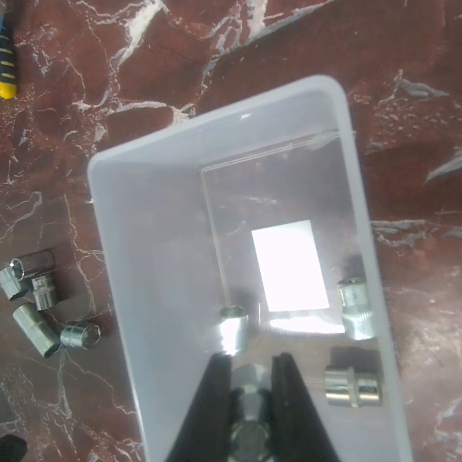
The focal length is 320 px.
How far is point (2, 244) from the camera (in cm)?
30.2
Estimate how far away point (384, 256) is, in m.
0.16
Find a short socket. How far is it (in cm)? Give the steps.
Location: (40, 335)
Edge pixels: (19, 306), (54, 352)
Size in pixels = sqrt((54 - 19)^2 + (352 - 306)^2) = 58 px
Real size ≈ 5.0 cm
Distance from the camera = focal length * real size / size in pixels = 320 * 5.0 / 58 = 27.6 cm
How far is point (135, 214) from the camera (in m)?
0.15
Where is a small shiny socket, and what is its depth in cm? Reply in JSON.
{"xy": [351, 387], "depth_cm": 15.1}
